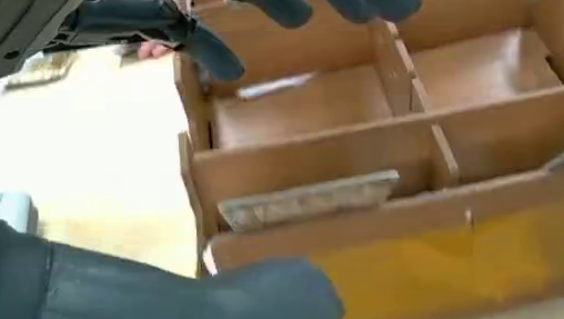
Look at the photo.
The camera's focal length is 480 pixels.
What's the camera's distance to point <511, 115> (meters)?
0.201 meters.
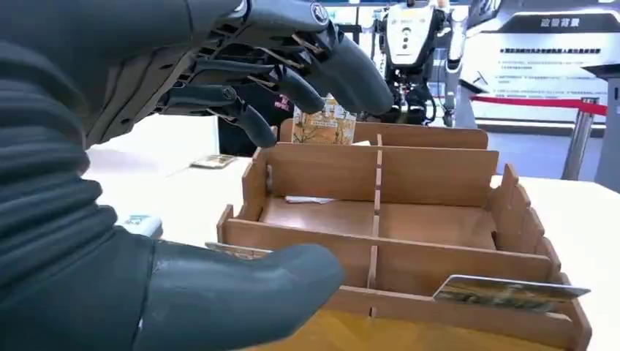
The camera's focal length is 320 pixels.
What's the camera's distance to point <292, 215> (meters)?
0.275 meters.
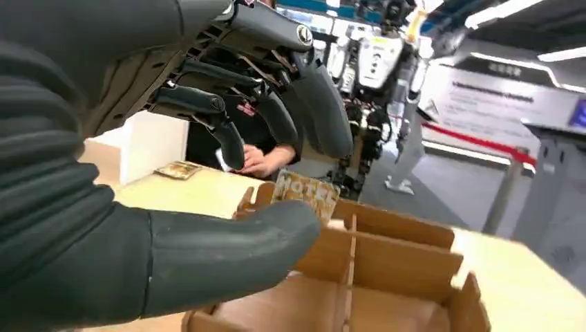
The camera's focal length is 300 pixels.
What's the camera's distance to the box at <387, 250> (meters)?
0.266 meters.
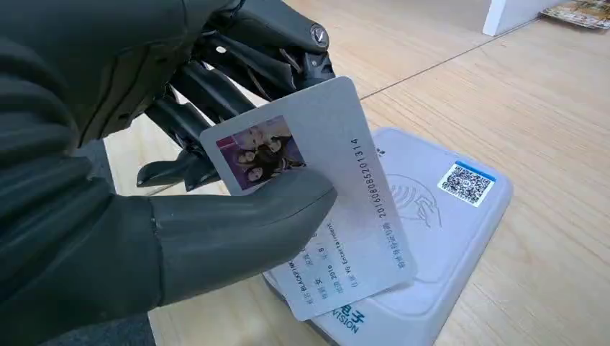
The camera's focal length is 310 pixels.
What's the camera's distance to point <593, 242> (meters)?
0.168 meters.
